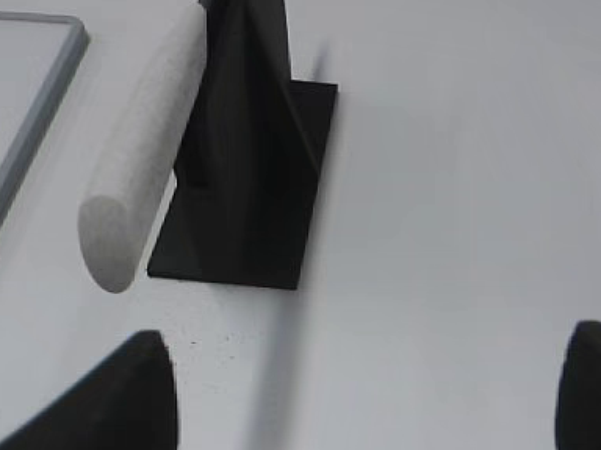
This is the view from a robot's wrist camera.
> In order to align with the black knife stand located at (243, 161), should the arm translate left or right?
left
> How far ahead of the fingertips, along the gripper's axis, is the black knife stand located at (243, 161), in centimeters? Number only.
25.4
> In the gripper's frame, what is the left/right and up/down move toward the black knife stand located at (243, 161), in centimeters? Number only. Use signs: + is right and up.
-5.8, -5.2
